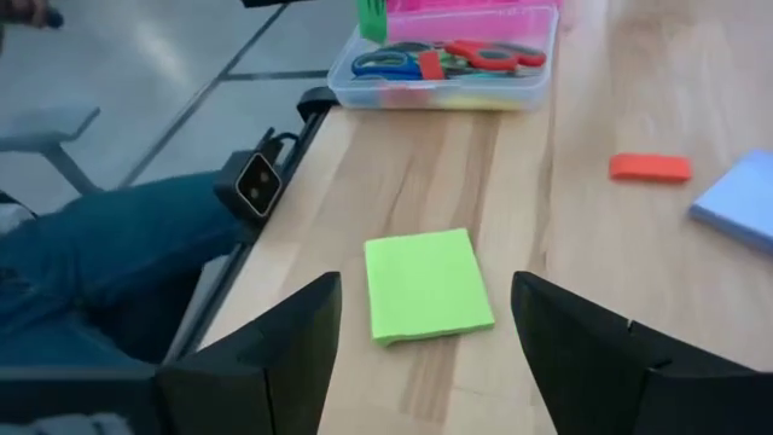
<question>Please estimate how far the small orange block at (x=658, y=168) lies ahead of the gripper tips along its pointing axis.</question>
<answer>17.9 cm ahead.</answer>
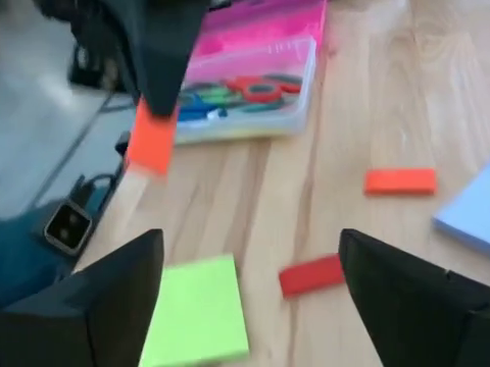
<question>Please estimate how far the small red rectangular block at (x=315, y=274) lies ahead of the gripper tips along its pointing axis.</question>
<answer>9.9 cm ahead.</answer>
